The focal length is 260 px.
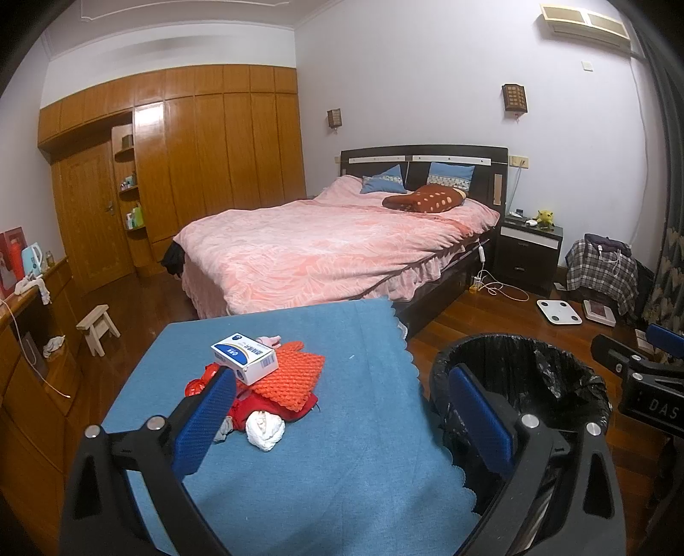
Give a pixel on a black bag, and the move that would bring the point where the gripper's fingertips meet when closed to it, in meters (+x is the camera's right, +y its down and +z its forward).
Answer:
(539,377), offset (0.410, 0.143, 0.280)

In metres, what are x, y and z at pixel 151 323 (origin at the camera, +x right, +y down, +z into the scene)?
(-1.426, 0.241, 1.570)

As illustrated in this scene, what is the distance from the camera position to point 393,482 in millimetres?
249

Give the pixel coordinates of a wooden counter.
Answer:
(26, 325)

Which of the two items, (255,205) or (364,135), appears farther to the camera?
(255,205)

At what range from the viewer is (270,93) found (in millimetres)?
2677

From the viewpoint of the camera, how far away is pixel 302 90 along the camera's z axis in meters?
2.85

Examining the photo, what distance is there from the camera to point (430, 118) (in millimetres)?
1926

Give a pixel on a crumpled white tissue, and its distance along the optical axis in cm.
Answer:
(265, 429), 30.0 cm

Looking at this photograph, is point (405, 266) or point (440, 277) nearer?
point (405, 266)

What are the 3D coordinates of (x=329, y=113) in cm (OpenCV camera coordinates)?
(-14.9, -215.9, 266.0)

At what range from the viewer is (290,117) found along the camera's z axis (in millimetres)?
3009

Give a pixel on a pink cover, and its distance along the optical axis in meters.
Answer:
[334, 248], 0.965 meters

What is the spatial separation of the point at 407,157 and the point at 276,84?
219.8 centimetres

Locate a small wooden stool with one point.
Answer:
(97, 327)

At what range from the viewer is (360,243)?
1.01m

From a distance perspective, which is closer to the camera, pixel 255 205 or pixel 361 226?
pixel 361 226

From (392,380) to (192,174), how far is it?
3.12 m

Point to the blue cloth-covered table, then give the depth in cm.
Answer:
(342,471), 26.9 cm

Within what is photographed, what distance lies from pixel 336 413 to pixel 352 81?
10.596ft

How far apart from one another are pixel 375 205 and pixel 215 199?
6.707ft

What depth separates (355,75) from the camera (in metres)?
2.23

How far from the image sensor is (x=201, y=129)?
231.5cm
